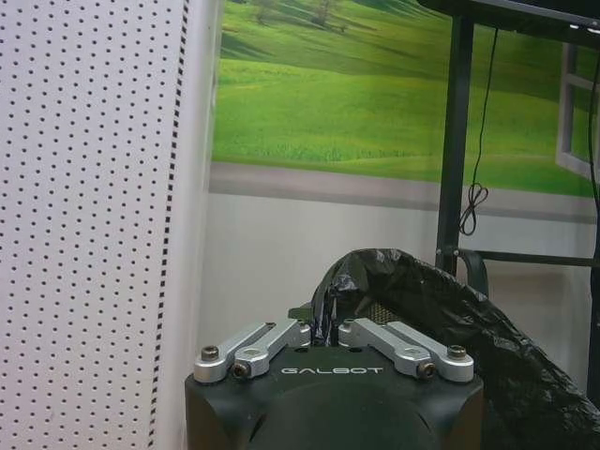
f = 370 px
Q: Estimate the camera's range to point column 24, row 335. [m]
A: About 0.446 meters from the camera.
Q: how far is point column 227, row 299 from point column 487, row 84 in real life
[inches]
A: approx 39.2 inches
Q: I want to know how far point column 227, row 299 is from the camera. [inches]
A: It's 39.2 inches away.
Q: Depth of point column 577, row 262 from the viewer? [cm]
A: Estimated at 82.4 centimeters.
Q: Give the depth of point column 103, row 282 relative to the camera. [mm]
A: 459 millimeters from the camera.
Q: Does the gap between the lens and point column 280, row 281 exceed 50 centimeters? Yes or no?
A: Yes
